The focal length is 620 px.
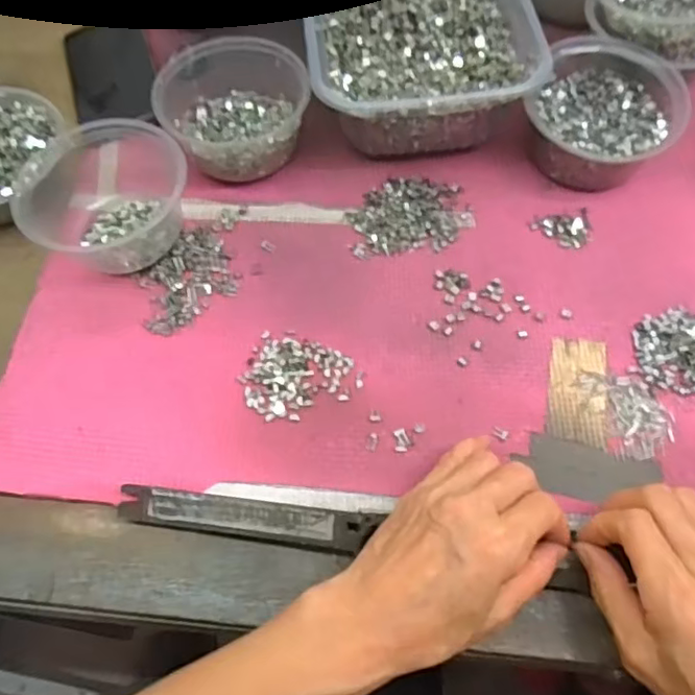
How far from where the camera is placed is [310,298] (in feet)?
1.452

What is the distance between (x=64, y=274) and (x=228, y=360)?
5.59 inches

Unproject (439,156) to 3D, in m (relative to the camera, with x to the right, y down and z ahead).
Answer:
(0.074, -0.153, 0.500)

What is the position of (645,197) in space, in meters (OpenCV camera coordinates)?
(0.227, -0.114, 0.475)

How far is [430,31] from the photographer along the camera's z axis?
512mm

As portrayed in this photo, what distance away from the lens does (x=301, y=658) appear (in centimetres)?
28.4

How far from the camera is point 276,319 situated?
1.426 feet

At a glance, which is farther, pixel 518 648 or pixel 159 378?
pixel 159 378

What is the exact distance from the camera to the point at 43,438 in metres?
0.391

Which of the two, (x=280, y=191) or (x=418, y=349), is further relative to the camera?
(x=280, y=191)

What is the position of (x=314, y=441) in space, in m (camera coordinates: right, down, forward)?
(-0.021, 0.060, 0.395)

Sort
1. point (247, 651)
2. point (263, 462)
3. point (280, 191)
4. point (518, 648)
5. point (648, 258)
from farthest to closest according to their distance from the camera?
point (280, 191)
point (648, 258)
point (263, 462)
point (518, 648)
point (247, 651)

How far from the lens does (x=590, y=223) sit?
1.533 ft

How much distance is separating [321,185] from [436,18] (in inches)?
6.58

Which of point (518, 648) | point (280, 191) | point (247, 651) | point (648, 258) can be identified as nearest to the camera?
point (247, 651)

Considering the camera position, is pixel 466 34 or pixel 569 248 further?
pixel 466 34

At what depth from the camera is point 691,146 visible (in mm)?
500

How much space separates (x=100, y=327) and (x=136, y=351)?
0.033 meters

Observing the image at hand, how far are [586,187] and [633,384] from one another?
0.159 m

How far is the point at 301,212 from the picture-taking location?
480 mm

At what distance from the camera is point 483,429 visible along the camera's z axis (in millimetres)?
394

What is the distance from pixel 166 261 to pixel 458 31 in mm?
302

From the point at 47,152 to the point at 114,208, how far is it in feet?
0.194
